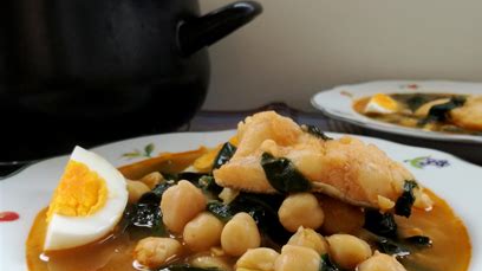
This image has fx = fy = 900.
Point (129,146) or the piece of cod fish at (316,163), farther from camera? point (129,146)
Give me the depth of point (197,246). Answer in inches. 11.9in
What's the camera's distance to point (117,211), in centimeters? 31.4cm
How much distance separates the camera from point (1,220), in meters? 0.305m
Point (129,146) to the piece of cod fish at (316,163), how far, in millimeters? 111mm
